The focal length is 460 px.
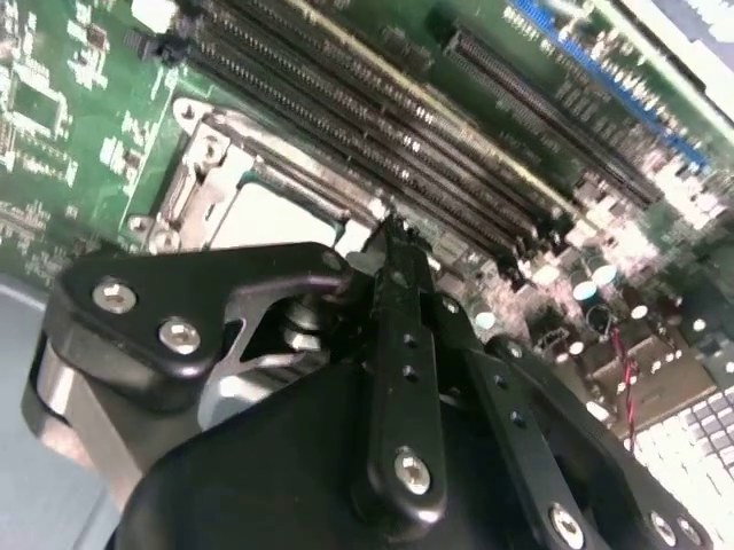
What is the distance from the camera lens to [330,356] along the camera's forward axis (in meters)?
0.112

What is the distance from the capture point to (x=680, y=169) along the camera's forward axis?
15.4cm

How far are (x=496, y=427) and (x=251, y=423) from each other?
0.042 m

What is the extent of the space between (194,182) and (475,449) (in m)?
0.132

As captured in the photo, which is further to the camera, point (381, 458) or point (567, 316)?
point (567, 316)

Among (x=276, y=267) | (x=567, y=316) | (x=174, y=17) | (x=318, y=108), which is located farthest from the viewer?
(x=567, y=316)

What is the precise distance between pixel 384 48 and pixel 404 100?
16mm

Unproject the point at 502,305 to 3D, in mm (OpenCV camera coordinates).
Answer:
(59, 14, 196)

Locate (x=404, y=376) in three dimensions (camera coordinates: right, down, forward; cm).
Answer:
(0.7, 1.8, 8.1)

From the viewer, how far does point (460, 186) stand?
161mm

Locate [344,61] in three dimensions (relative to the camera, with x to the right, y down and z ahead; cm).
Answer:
(-0.6, -6.4, 13.8)

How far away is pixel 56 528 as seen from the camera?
158 mm

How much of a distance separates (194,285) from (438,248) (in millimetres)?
117

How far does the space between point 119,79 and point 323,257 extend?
10.1 centimetres

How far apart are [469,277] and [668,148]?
3.22 inches

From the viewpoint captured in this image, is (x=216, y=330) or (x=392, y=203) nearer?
(x=216, y=330)

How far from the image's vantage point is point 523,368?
0.109 metres

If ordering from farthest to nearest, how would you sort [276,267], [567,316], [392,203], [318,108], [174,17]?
[567,316] > [392,203] > [318,108] > [174,17] > [276,267]

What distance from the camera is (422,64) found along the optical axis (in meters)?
0.140

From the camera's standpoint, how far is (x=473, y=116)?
14.8 cm

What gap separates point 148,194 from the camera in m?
0.174

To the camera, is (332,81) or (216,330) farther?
(332,81)

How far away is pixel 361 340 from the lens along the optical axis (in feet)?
0.331
